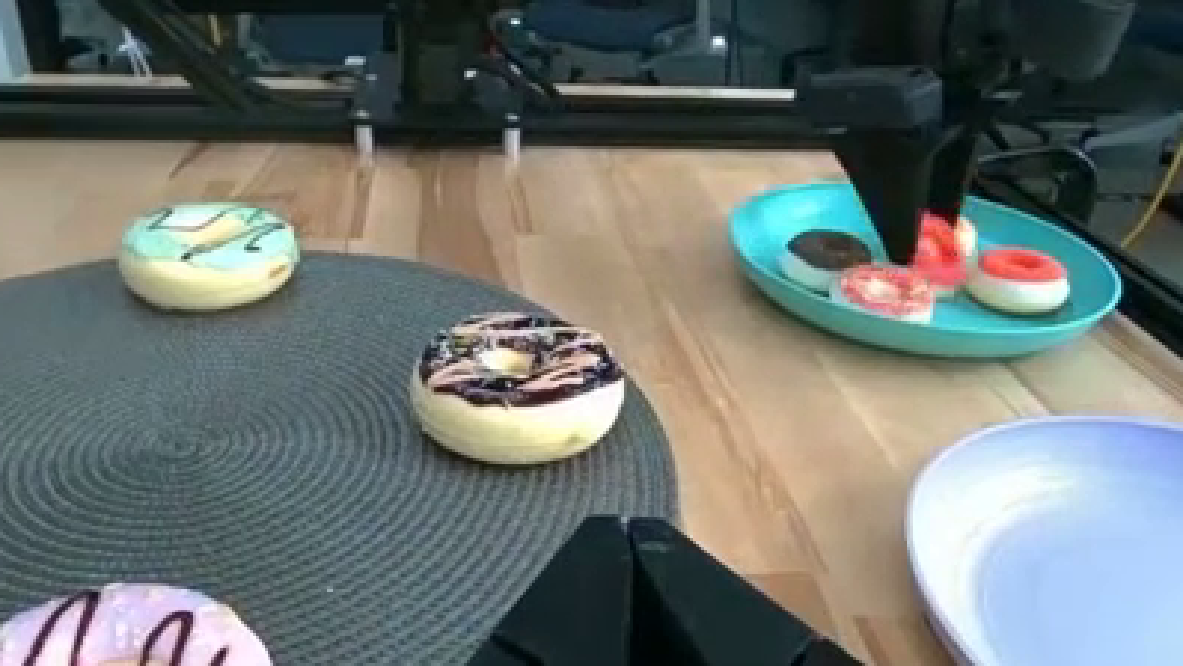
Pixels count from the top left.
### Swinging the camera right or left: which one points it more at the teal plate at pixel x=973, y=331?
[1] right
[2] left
1

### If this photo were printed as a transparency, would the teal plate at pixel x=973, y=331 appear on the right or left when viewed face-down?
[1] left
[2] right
1

